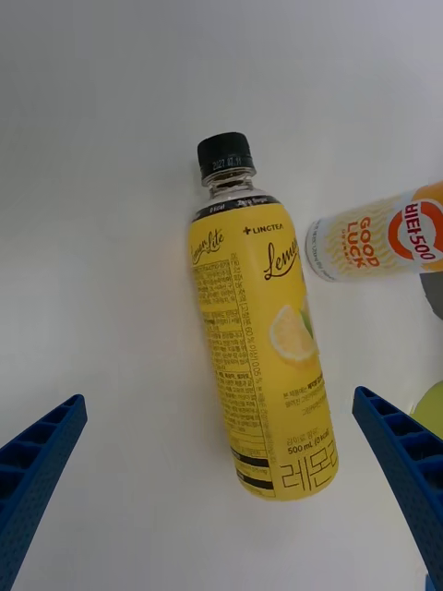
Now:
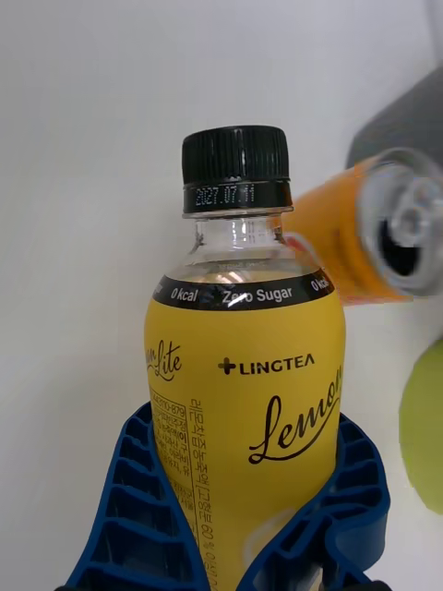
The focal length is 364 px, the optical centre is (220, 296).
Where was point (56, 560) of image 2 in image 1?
[141, 401]
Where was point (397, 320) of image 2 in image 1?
[428, 345]
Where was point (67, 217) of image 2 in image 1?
hidden
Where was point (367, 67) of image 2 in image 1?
out of view
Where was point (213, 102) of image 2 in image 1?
[351, 118]
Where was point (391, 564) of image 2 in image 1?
[369, 548]
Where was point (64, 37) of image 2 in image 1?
[273, 31]
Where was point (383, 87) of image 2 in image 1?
out of view
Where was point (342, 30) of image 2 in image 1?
out of view
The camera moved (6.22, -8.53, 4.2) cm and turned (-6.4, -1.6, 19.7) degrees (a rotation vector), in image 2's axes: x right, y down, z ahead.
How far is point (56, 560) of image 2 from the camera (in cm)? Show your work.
In image 1: (141, 401)
Lens distortion: too large to triangulate
Depth ≈ 18.3 cm
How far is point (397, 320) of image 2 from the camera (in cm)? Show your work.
In image 1: (428, 345)
Lens distortion: small
Corrected for the turn = (428, 345) rotated by (6.4, 1.6, -19.7) degrees = (440, 229)
Parallax in y = 229 − 320 = -91 px
Pixels from centre = 229 − 296 = -67 px
Depth = (focal length × move down − pixels from centre × move ahead) ÷ parallax = (364 × (-8.53) − (-67) × 4.2) ÷ (-91) = (-3104.92 − (-281.4)) ÷ (-91) = -2823.52 ÷ (-91) = 31.0 cm
